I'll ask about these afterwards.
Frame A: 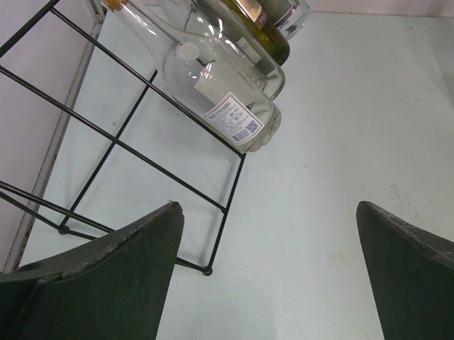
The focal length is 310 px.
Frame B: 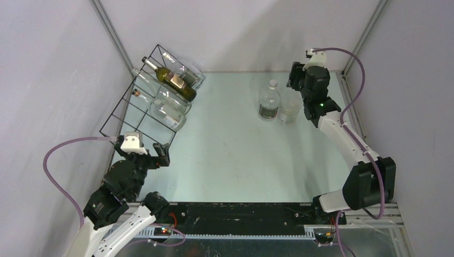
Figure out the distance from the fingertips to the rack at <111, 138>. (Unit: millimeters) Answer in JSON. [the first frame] {"value_mm": 239}
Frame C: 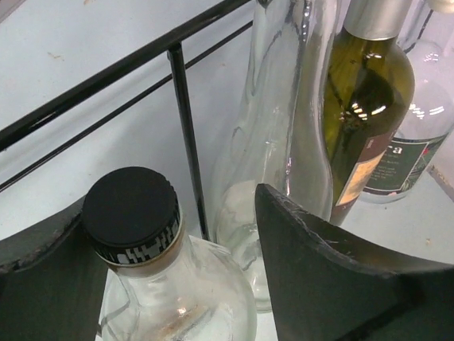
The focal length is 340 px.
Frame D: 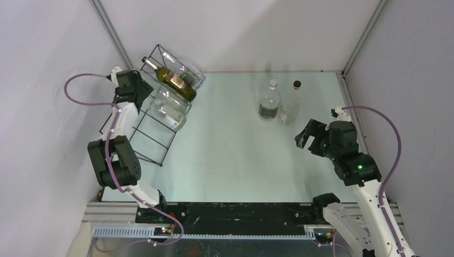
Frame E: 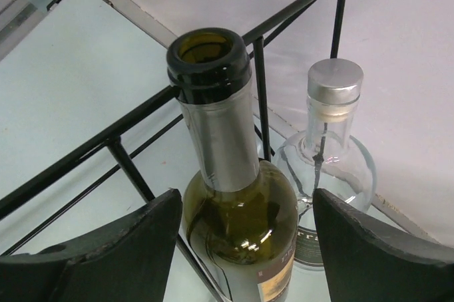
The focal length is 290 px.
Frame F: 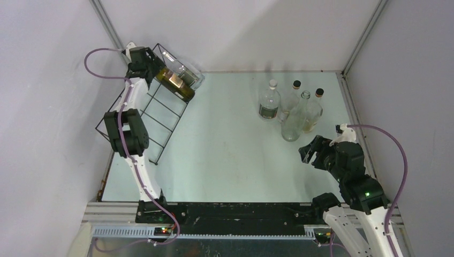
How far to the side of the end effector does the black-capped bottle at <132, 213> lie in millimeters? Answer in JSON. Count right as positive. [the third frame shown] {"right_mm": -13}
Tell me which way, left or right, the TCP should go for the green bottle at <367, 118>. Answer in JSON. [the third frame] {"value": "right"}
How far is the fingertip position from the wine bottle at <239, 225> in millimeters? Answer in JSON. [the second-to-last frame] {"value_mm": 18}
